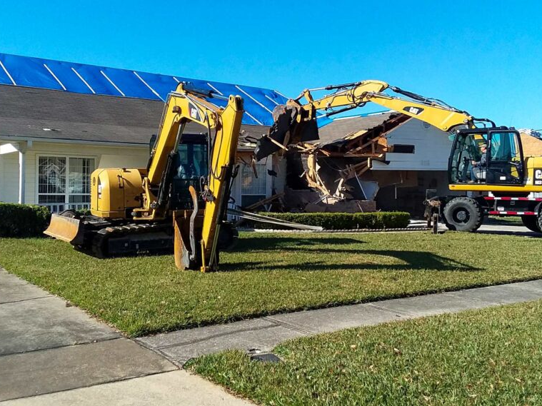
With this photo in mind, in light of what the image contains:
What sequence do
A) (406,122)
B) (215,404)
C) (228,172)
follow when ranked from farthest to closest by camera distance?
(406,122), (228,172), (215,404)

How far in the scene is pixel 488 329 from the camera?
6413 millimetres

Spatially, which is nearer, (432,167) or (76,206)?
(76,206)

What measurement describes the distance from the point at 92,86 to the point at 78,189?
6455 mm

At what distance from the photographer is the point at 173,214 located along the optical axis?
11.6 meters

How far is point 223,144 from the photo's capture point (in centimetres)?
974

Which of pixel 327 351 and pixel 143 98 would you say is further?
pixel 143 98

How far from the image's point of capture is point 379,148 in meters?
22.2

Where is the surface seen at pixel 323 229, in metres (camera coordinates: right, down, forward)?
(1.69, 0.86, 18.19)

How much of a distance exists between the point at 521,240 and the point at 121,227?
1171 centimetres

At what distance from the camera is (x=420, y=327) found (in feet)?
21.5

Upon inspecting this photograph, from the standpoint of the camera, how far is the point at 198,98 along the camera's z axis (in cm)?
1109

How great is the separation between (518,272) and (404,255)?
2.62 metres

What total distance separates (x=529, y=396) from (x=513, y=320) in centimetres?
269

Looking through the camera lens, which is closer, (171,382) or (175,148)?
(171,382)

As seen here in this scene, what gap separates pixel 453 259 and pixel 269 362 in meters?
8.11

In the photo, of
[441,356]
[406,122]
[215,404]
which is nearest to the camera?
[215,404]

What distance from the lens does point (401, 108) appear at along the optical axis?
1645cm

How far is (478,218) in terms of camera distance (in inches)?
722

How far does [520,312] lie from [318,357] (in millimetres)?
3514

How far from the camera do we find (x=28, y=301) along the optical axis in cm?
779

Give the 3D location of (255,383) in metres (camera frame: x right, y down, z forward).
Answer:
(-0.13, 1.52, 4.72)

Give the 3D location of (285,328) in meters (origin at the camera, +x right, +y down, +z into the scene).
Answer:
(0.17, 1.48, 6.61)
